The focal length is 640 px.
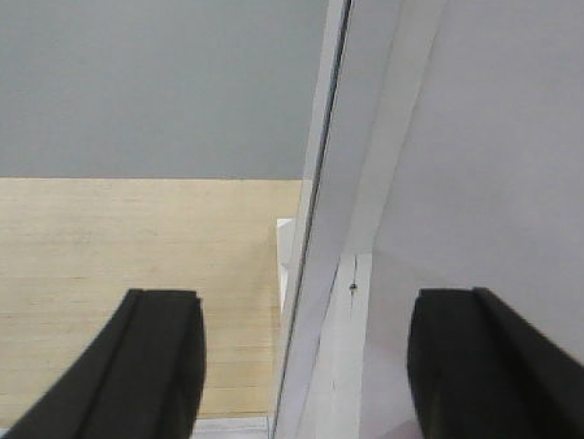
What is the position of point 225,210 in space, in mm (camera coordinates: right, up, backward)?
(-137, 19, -1339)

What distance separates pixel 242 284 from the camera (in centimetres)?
123.2

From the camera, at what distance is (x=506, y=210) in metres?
0.580

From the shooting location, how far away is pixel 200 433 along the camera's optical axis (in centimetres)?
105.2

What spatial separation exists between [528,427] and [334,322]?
1.862 ft

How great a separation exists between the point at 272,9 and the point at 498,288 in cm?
138.5

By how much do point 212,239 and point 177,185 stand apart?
0.160m

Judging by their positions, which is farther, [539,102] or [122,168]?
[122,168]

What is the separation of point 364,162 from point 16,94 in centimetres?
123.5

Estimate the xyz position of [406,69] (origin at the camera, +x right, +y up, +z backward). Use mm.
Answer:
(82, 108, -455)

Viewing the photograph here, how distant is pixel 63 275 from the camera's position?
1203 mm

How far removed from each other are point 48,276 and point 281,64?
81.7cm

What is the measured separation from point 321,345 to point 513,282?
0.213 m

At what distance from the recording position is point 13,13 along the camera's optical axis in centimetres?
170.7

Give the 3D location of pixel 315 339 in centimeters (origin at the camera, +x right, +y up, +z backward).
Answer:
(2.6, -13.2, -73.2)

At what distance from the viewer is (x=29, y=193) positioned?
132.0 cm

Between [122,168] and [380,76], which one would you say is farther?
[122,168]

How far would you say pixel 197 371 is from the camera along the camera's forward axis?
11.8cm

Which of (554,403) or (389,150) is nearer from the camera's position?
(554,403)

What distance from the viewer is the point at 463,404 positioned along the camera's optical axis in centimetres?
9.2

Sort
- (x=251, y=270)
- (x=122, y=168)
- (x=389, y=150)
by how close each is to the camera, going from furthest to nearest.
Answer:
1. (x=122, y=168)
2. (x=251, y=270)
3. (x=389, y=150)

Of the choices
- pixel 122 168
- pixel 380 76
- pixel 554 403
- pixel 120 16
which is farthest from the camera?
pixel 120 16

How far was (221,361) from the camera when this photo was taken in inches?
44.68
